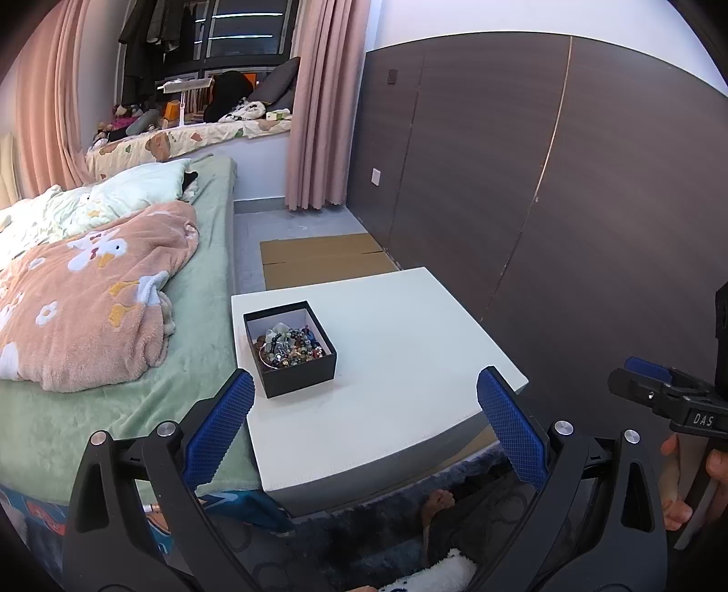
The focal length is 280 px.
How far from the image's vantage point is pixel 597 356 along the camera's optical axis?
0.549 m

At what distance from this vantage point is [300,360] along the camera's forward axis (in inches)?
14.89

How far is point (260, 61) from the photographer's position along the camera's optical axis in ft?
5.927

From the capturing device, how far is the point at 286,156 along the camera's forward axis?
5.603 ft

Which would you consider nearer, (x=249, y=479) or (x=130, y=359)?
(x=249, y=479)

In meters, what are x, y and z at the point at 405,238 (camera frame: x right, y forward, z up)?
(0.211, 1.395, 0.269)

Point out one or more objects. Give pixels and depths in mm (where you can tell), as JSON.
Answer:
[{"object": "dark rug", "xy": [387, 538]}, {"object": "low white table", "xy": [401, 364], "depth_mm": 438}, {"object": "small black box", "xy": [290, 349], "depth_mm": 399}, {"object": "bed", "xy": [200, 364], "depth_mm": 376}, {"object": "pink blanket", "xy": [91, 292]}, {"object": "dark wood wall", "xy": [569, 205], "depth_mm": 584}]

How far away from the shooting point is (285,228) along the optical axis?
1708mm

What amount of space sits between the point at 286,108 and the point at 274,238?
0.941 metres

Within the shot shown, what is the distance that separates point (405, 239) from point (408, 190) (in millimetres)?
254

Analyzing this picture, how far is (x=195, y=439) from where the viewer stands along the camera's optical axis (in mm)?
61

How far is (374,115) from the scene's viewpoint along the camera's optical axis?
1.462 m

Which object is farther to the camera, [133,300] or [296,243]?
[296,243]

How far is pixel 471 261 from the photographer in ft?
3.259

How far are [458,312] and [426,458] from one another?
301 millimetres

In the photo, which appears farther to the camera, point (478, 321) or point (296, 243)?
point (296, 243)

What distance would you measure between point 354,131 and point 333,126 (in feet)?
0.671

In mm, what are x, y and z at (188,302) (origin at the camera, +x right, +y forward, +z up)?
(-348, 477, -20)
